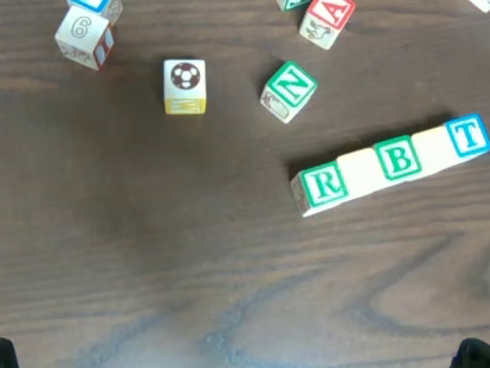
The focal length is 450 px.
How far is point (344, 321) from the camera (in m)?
0.333
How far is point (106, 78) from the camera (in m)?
0.351
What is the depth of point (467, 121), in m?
0.341
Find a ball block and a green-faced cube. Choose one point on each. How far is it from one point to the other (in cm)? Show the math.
Ball block: at (83, 36), depth: about 32.3 cm
Green-faced cube: at (290, 88), depth: about 33.1 cm
Offset across the image: about 15.4 cm
Depth offset = 33.1 - 32.3 = 0.8 cm
Distance = sqrt(offset across the image^2 + depth offset^2) = sqrt(15.4^2 + 0.8^2) = 15.4 cm
